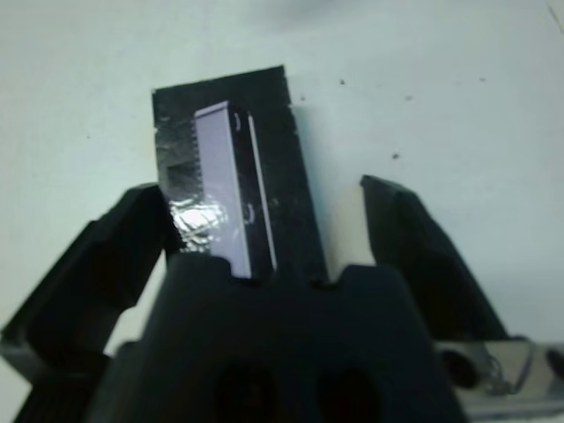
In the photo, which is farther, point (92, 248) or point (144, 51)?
point (144, 51)

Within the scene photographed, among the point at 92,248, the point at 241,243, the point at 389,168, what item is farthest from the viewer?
the point at 389,168

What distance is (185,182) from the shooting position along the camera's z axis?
0.318 ft

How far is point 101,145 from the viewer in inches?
4.83

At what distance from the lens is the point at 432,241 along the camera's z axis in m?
0.073

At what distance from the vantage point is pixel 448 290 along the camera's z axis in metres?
0.067

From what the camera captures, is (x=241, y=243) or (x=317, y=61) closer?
(x=241, y=243)

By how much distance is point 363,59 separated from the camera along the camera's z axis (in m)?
0.119

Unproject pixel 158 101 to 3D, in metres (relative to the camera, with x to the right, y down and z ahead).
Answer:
(-0.045, -0.046, 0.107)

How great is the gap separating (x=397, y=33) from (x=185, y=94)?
0.101m

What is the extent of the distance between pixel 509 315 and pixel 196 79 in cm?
16.8

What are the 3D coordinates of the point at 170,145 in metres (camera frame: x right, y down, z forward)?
(-0.038, -0.026, 0.102)

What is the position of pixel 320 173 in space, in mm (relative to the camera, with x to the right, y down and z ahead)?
(22, -17, 112)

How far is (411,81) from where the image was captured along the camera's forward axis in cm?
11.6

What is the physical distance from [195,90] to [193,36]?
43 millimetres

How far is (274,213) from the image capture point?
0.311 ft

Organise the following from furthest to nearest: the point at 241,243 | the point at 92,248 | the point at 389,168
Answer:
the point at 389,168 > the point at 241,243 > the point at 92,248

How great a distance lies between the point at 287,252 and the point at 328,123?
0.204ft

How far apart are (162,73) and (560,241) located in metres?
0.190

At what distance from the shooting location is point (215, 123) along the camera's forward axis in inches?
4.00

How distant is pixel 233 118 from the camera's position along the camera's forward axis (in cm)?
10.2

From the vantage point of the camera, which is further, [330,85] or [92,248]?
[330,85]

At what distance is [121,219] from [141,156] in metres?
0.054
